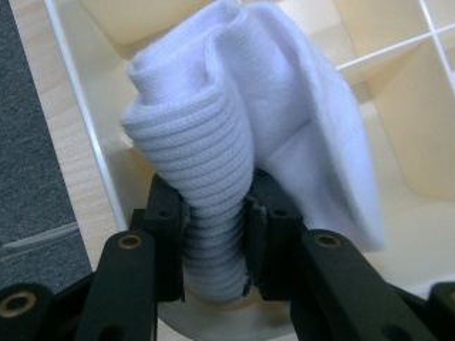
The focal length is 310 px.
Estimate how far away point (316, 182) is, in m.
0.087
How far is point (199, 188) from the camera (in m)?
0.085
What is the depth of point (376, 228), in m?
0.086
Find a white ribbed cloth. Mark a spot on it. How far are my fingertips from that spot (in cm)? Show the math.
Where the fingertips would meet: pixel (211, 191), depth ≈ 11.4 cm
White ribbed cloth: pixel (239, 149), depth ≈ 8.5 cm
Forward = object depth − fingertip depth = 8.5 − 11.4 = -2.9 cm
Right of the fingertips ≈ 0.5 cm
Down from the fingertips ≈ -1.3 cm
Total distance = √(forward² + right² + down²) = √((-2.9)² + 0.5² + (-1.3)²) = 3.2 cm
